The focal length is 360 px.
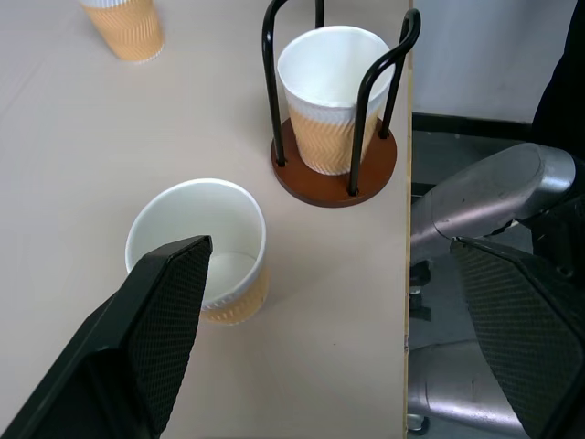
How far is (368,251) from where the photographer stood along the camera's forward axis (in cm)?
26.9

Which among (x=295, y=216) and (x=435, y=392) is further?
(x=435, y=392)

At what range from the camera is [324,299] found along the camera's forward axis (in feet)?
0.836

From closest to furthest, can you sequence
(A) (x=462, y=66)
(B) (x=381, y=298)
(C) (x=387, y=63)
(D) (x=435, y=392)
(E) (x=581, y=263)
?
(C) (x=387, y=63), (B) (x=381, y=298), (E) (x=581, y=263), (D) (x=435, y=392), (A) (x=462, y=66)

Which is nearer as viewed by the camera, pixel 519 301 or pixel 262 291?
pixel 519 301

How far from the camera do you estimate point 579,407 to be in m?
0.061

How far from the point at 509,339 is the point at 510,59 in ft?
3.263

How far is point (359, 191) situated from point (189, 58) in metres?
0.242

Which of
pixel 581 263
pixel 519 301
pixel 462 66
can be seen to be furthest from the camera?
pixel 462 66

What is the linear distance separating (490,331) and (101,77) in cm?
42.4

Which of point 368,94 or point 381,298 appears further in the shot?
point 381,298

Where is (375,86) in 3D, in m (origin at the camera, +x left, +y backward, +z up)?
(-0.048, -0.208, 0.079)

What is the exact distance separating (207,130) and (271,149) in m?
0.069

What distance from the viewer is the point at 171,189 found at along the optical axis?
0.203 m

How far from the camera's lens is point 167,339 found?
74 mm

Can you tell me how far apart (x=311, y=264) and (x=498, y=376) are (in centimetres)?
18.9

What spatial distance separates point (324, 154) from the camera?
0.263 m

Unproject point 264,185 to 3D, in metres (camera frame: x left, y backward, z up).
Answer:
(0.024, -0.303, 0.030)

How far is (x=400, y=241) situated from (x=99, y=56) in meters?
0.378

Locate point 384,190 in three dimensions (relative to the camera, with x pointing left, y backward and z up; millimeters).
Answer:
(-74, -290, 25)

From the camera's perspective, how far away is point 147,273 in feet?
0.245

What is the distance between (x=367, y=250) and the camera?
26.9 cm

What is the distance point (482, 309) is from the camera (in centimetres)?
8.9
